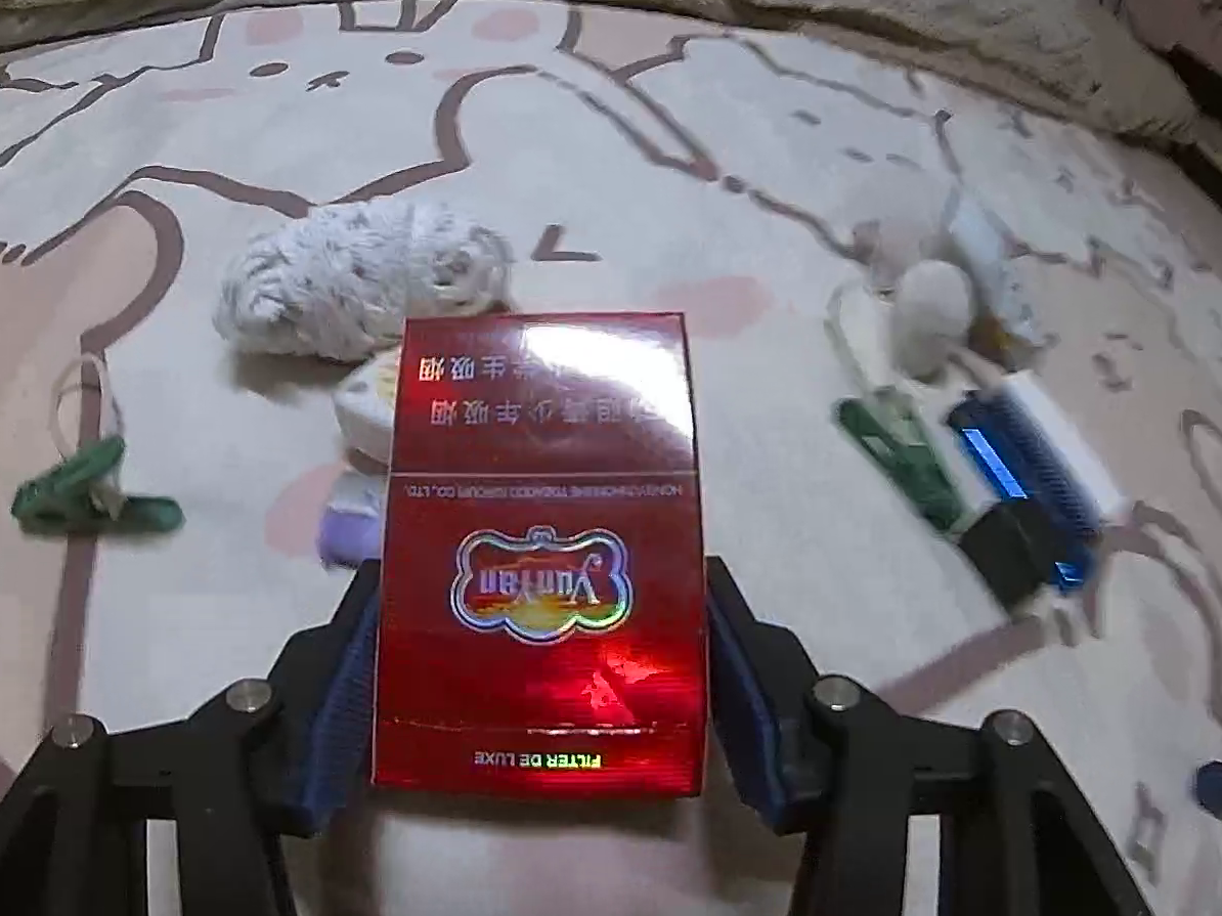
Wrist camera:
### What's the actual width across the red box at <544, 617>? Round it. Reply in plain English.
roughly 2 inches

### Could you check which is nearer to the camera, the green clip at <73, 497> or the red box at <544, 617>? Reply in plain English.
The red box.

